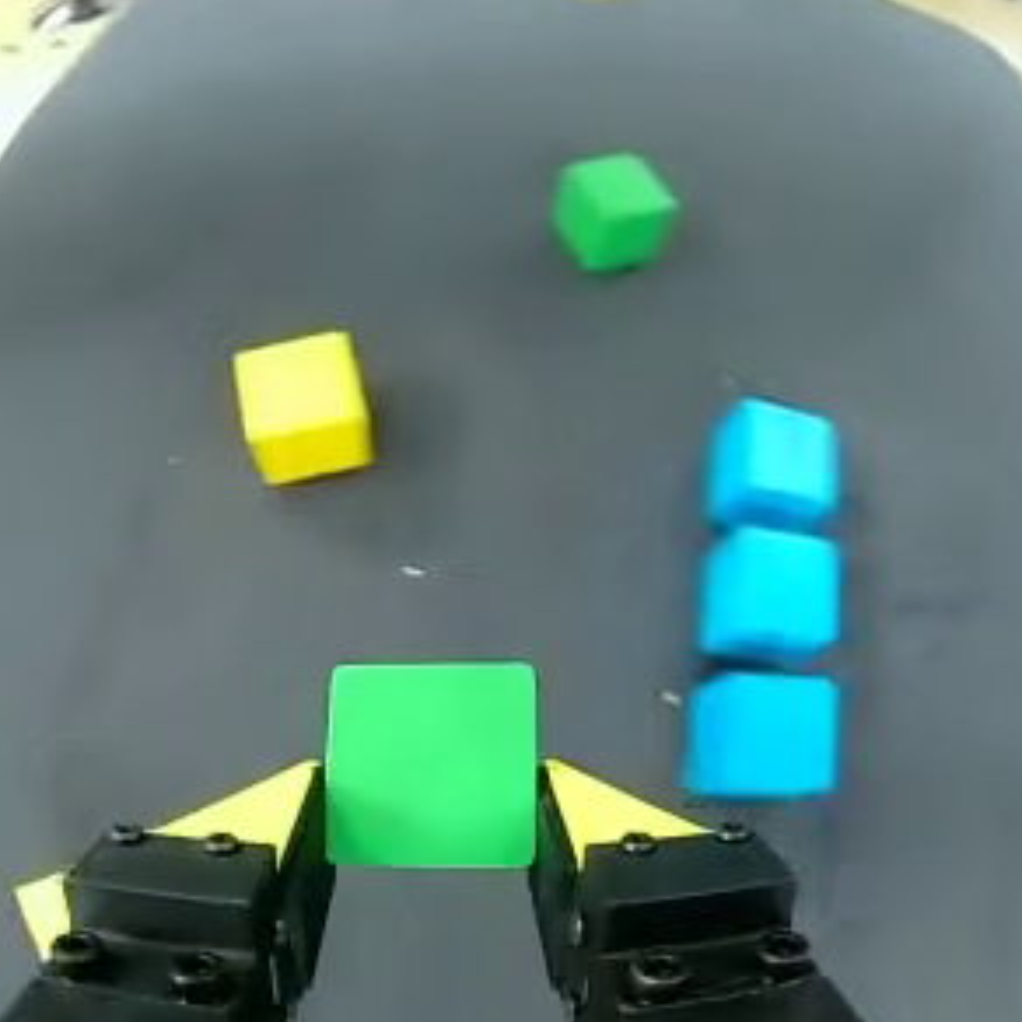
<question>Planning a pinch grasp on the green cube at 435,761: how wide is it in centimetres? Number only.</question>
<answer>3.0</answer>
